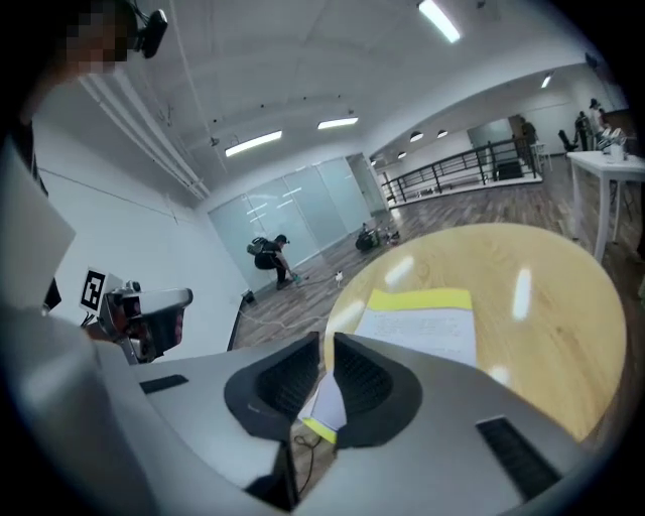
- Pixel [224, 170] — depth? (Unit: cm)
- It's roughly 311 centimetres from the lens.
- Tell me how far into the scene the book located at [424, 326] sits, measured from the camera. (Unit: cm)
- Approximately 20 centimetres.
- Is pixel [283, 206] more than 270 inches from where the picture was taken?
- no
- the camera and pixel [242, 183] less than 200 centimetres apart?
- no
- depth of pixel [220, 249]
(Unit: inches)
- 128 inches from the camera.
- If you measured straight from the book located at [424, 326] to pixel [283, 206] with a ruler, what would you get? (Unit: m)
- Close to 4.18 metres.
